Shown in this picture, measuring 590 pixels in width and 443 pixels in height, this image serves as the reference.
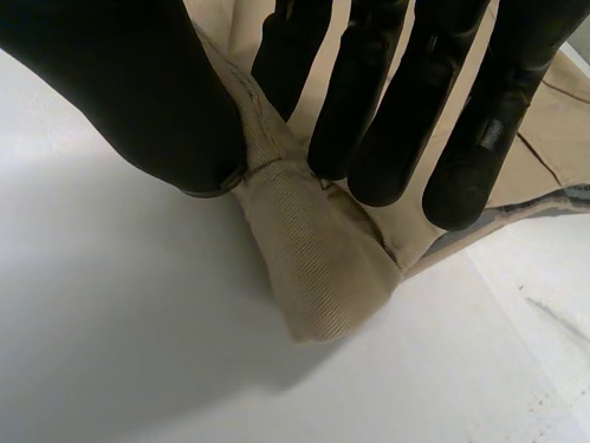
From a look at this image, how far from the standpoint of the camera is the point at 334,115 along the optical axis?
0.14 metres

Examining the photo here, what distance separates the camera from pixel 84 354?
111mm

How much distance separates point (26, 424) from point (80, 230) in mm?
49

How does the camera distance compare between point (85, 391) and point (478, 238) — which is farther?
point (478, 238)

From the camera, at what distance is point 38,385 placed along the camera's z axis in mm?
104

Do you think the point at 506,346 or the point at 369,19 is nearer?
the point at 369,19

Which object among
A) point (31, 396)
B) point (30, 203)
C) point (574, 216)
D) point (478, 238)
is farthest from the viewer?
point (574, 216)

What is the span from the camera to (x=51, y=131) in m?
0.14

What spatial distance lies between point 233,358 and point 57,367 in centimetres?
4.3

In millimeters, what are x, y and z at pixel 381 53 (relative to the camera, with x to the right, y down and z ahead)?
(25, -49, 135)

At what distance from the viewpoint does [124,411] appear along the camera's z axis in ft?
0.35

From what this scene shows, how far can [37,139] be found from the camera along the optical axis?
0.14 m

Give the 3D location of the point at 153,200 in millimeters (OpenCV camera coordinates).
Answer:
(-43, -6, 142)

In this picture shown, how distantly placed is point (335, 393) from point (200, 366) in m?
0.04

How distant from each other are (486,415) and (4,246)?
0.16 meters

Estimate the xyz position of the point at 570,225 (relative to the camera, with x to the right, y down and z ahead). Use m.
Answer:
(0.170, 0.002, 0.279)

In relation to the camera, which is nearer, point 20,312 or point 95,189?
point 20,312

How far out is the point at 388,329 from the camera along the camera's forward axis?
16.0 centimetres

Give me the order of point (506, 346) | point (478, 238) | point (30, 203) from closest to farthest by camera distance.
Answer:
point (30, 203) < point (506, 346) < point (478, 238)

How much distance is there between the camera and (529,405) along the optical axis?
0.564 ft

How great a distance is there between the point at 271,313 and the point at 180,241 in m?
0.04

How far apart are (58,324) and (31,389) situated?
0.60 inches

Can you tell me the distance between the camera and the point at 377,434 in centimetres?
13.6
